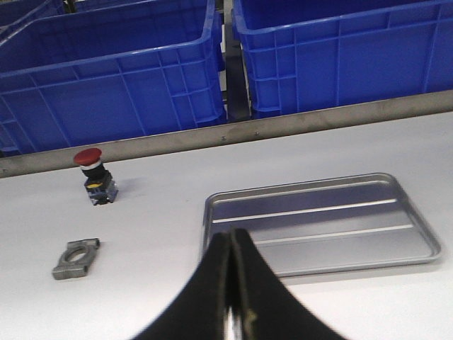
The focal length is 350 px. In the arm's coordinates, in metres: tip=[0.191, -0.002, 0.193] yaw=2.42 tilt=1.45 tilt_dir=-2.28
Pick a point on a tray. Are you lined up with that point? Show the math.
Tray: pixel (356, 222)
Going straight down, the gripper lands: below the picture
Error right in the picture ≈ 0.114 m
Error up in the picture ≈ 0.223 m
Picture right, in the arm's axes = (cos(yaw), sin(yaw)) = (cos(2.42), sin(2.42)) = (-0.751, 0.661)
Picture up, in the arm's axes = (-sin(yaw), cos(yaw)) = (-0.661, -0.751)
Move = error right × picture right + error up × picture up = 0.114 × (-0.751, 0.661) + 0.223 × (-0.661, -0.751) = (-0.233, -0.092) m
New position = tip + move = (0.191, -0.002) + (-0.233, -0.092) = (-0.042, -0.094) m
Length of the move = √((-0.233)² + (-0.092)²) = 0.251 m
Lined up (within 0.02 m)? 0.251 ≥ 0.02, so no
